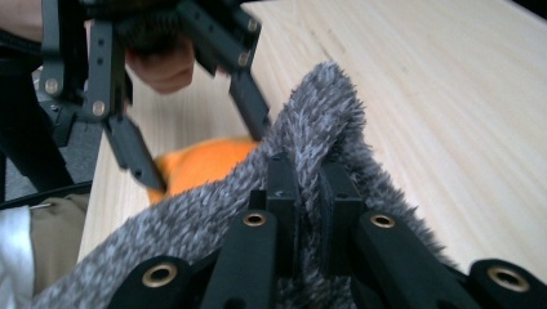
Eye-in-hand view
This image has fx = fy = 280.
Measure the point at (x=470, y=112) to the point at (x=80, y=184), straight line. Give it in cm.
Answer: 55.0
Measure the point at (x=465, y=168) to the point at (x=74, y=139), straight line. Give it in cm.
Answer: 135.8
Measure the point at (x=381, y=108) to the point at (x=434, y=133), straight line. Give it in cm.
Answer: 5.6
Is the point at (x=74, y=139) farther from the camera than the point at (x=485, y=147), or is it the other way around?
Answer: point at (x=74, y=139)
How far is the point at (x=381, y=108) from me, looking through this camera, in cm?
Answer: 29.6
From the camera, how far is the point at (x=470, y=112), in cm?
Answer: 29.2
